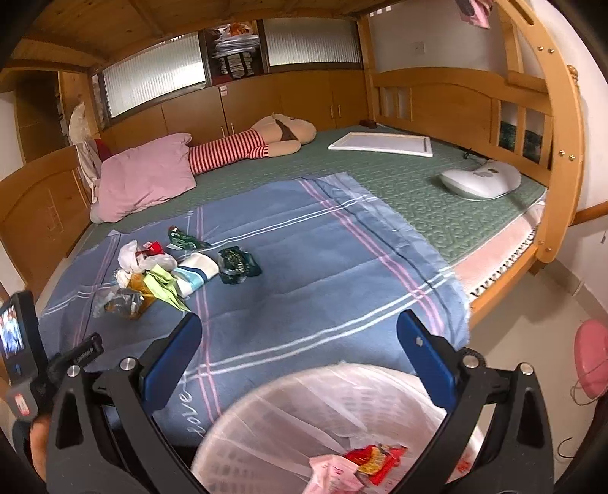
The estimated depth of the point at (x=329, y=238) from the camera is 48.1 cm.
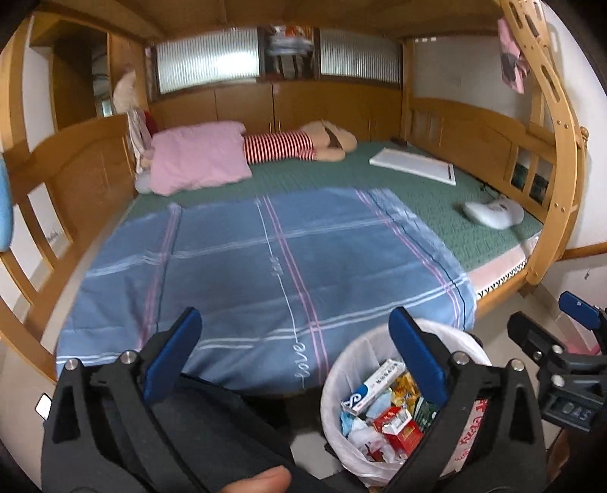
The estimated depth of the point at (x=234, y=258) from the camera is 58.6 cm.
